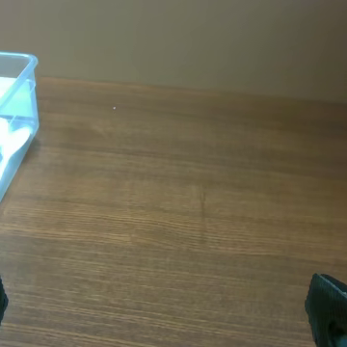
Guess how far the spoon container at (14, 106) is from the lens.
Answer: Around 13.1 inches
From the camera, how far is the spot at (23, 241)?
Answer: Around 11.3 inches
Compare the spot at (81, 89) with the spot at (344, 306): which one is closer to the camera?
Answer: The spot at (344, 306)
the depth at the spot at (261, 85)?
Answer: Around 24.3 inches
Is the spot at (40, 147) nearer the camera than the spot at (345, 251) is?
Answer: No
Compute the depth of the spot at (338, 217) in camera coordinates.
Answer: Around 14.6 inches
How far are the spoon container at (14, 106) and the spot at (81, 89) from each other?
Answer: Around 9.3 inches
